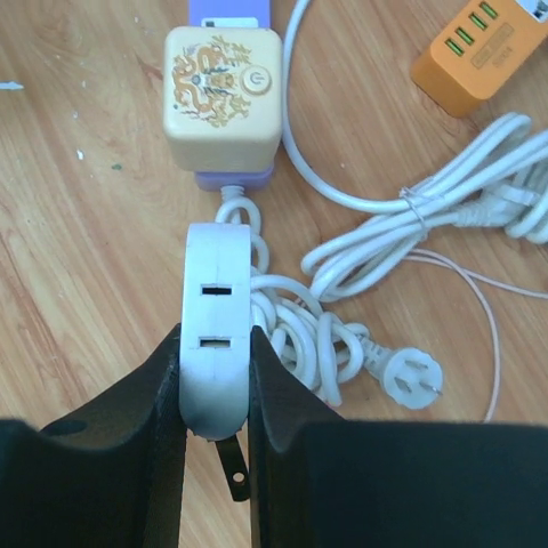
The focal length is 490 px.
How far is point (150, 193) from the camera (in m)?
0.316
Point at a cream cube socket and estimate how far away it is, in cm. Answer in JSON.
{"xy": [222, 62], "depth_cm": 22.9}
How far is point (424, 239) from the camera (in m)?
0.293
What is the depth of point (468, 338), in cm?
31.6
